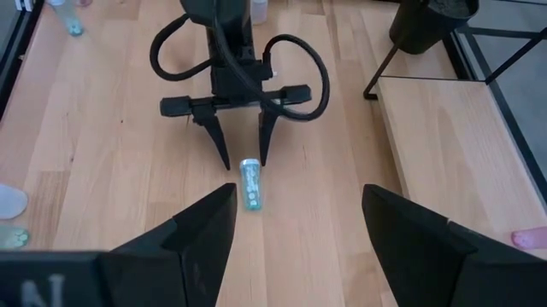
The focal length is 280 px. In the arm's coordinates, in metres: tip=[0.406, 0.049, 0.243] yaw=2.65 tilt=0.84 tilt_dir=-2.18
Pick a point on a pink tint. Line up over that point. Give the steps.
Pink tint: at (528, 239)
Going straight down, the gripper lands at: (253, 262)
Offset right in the image ≈ 0.337 m
Offset up in the image ≈ 0.027 m
Image right, in the arm's axes = (cos(yaw), sin(yaw)) = (cos(2.65), sin(2.65)) = (-0.882, 0.472)
Image up, in the arm's axes = (-sin(yaw), cos(yaw)) = (-0.472, -0.882)
Move = offset right × image right + offset up × image up = 0.337 × (-0.882, 0.472) + 0.027 × (-0.472, -0.882) = (-0.310, 0.135) m
Target = tip + move = (0.406, 0.049) + (-0.310, 0.135) = (0.096, 0.184) m
Distance to move = √((-0.310)² + 0.135²) = 0.338 m
Lined up to begin with (within 0.02 m)? 0.338 ≥ 0.02, so no
